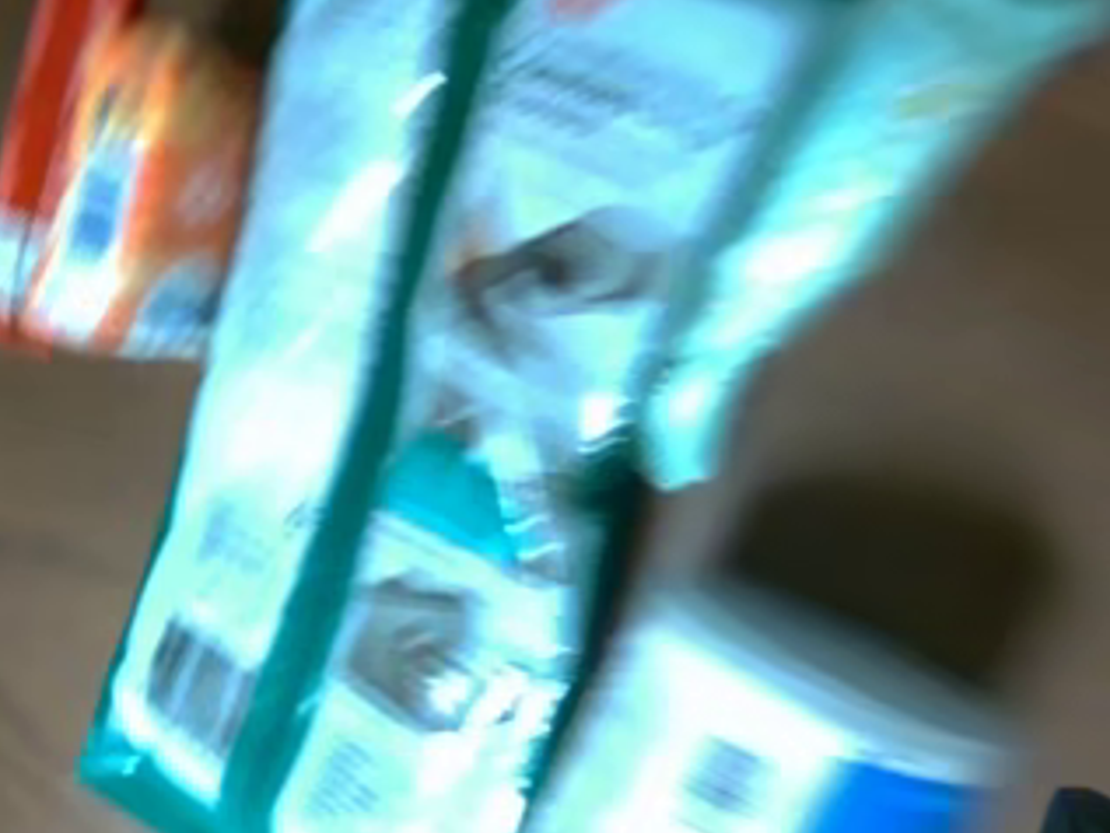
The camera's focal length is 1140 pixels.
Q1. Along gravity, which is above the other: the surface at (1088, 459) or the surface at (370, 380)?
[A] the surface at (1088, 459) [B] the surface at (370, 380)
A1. B

